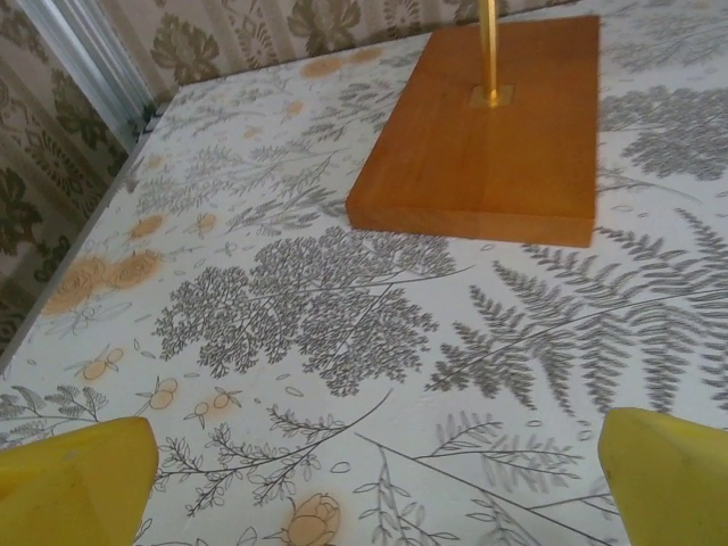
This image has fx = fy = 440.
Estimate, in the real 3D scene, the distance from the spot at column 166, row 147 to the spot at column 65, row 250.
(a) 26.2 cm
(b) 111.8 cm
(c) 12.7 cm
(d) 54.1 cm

c

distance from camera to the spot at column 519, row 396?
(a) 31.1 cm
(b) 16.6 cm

b

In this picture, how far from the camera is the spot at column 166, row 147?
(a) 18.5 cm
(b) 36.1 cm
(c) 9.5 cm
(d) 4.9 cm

b

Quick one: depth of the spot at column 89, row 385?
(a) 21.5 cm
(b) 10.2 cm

a

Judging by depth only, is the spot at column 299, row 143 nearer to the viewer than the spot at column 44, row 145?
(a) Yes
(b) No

a

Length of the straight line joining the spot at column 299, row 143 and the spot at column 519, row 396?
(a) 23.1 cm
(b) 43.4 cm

a

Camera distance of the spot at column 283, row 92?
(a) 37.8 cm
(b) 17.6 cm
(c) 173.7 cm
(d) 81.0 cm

a

